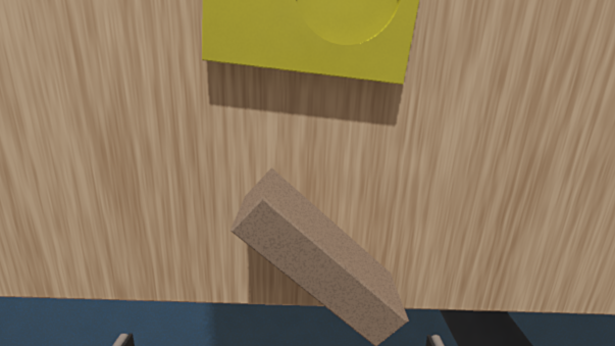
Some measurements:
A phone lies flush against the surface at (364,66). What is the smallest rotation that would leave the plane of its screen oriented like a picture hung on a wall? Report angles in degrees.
90

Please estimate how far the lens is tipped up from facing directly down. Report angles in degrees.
16

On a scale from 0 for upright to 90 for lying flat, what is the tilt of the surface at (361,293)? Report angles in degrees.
90

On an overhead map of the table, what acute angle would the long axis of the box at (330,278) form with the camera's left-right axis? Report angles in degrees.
43

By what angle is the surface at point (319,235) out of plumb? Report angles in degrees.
0

